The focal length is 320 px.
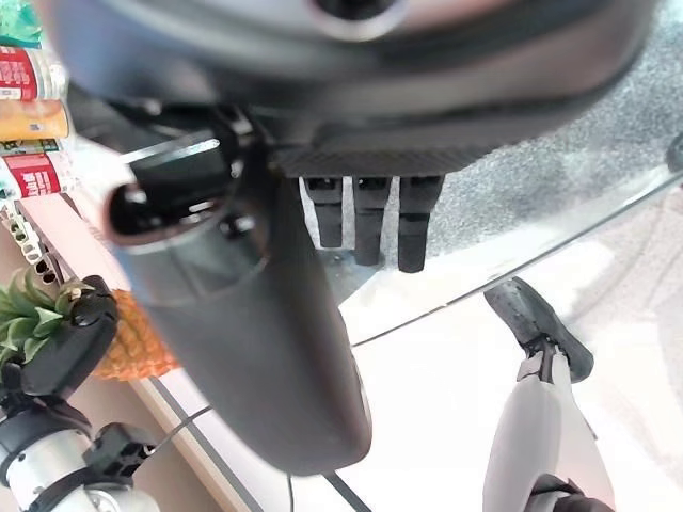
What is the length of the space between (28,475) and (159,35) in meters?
0.273

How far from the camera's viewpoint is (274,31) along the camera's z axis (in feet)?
0.122

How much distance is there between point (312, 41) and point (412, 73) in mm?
13

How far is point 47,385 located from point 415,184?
28.5cm

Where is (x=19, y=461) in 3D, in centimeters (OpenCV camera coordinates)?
(-20.0, 12.2, 19.6)

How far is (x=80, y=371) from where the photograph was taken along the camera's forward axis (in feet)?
0.792

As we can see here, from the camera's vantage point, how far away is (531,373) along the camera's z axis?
15.49 inches

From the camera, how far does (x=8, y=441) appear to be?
0.664 ft

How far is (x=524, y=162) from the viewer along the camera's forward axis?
42.8 cm

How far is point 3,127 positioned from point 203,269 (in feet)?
1.800

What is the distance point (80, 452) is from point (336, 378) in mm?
237

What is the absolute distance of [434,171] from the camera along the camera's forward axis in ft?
0.230

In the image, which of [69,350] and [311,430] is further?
[69,350]

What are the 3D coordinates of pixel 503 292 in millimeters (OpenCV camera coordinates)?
(245, 41, 486)

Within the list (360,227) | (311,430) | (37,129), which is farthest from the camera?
(37,129)

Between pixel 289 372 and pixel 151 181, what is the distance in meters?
0.036

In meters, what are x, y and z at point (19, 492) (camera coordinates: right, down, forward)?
(-0.189, 0.134, 0.183)

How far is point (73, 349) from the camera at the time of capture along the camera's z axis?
0.793ft

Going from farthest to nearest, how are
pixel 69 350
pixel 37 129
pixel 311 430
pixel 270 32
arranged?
pixel 37 129, pixel 69 350, pixel 311 430, pixel 270 32

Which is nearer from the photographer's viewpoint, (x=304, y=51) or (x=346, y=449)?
(x=304, y=51)

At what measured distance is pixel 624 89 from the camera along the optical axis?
0.344 meters

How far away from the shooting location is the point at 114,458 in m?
0.194

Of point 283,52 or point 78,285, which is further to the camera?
point 78,285
